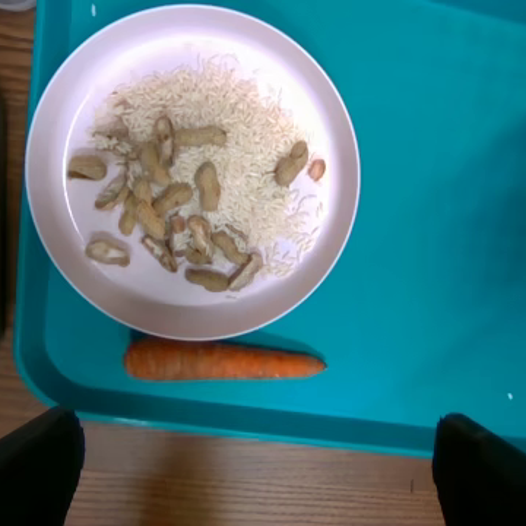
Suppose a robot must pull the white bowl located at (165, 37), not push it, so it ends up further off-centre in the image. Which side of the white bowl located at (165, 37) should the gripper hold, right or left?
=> Left.
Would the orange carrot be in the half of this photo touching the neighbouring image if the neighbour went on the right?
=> No.
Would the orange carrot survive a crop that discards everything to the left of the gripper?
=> No.
